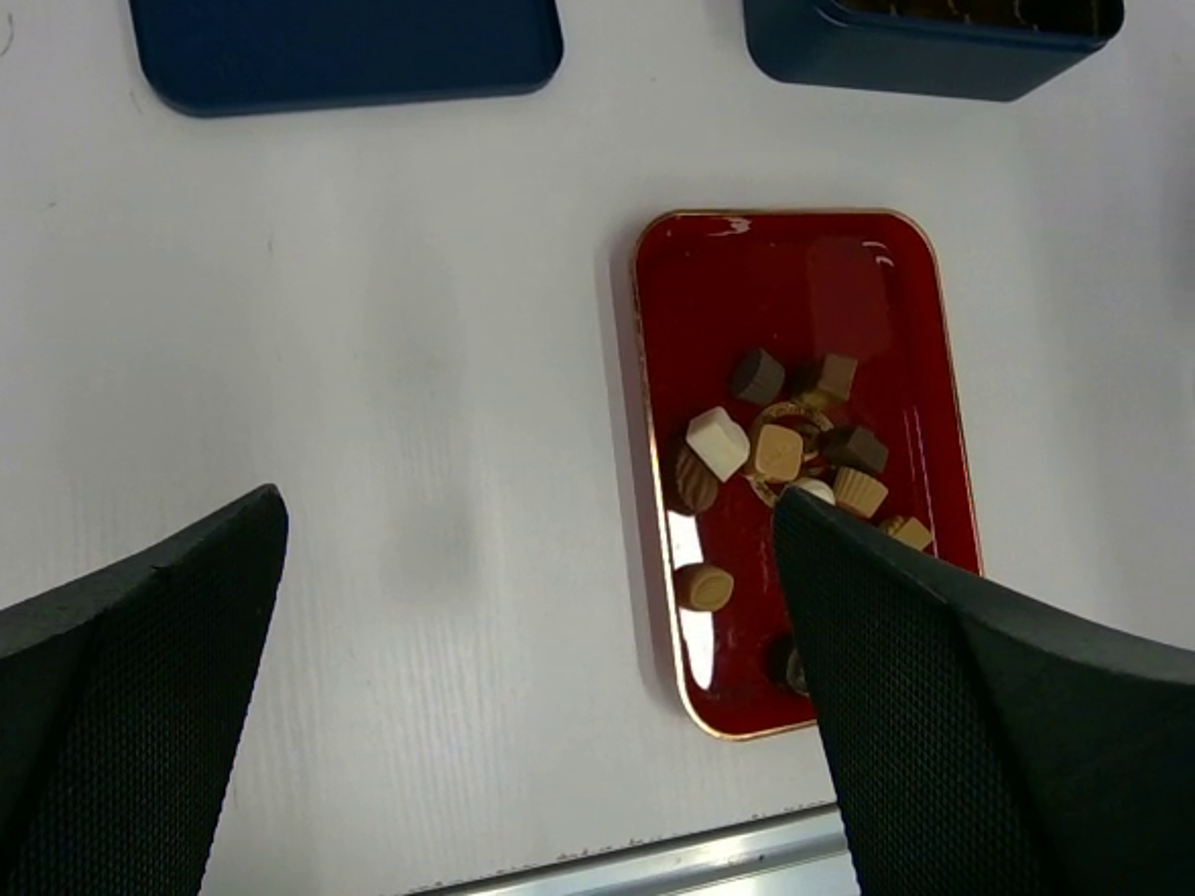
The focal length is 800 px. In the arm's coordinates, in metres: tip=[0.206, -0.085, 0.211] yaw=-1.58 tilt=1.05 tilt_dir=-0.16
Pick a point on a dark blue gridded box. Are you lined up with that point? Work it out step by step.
Dark blue gridded box: pixel (980, 11)
Spot straight below the gripper: (419, 525)
Gap right in the picture ~ 0.271 m
Gap up in the picture ~ 0.257 m
Picture right, in the arm's axes = (cos(yaw), sin(yaw)) = (cos(-1.58), sin(-1.58)) = (-0.009, -1.000)
Picture up, in the arm's axes = (-sin(yaw), cos(yaw)) = (1.000, -0.009)
Move = gap right * picture right + gap up * picture up = 0.271 * (-0.009, -1.000) + 0.257 * (1.000, -0.009) = (0.255, -0.273) m
Target = tip + move = (0.206, -0.085) + (0.255, -0.273) = (0.461, -0.358) m
Distance to move = sqrt(0.255**2 + (-0.273)**2) = 0.374 m
Lined up (within 0.02 m)? 0.374 >= 0.02, so no
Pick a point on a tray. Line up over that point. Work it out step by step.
Tray: pixel (795, 285)
Spot straight below the gripper: (419, 525)
Gap right in the picture ~ 0.184 m
Gap up in the picture ~ 0.119 m
Picture right, in the arm's axes = (cos(yaw), sin(yaw)) = (cos(-1.58), sin(-1.58)) = (-0.009, -1.000)
Picture up, in the arm's axes = (-sin(yaw), cos(yaw)) = (1.000, -0.009)
Move = gap right * picture right + gap up * picture up = 0.184 * (-0.009, -1.000) + 0.119 * (1.000, -0.009) = (0.117, -0.185) m
Target = tip + move = (0.206, -0.085) + (0.117, -0.185) = (0.323, -0.270) m
Distance to move = sqrt(0.117**2 + (-0.185)**2) = 0.219 m
Lined up to begin with (within 0.02 m)? 0.219 >= 0.02, so no
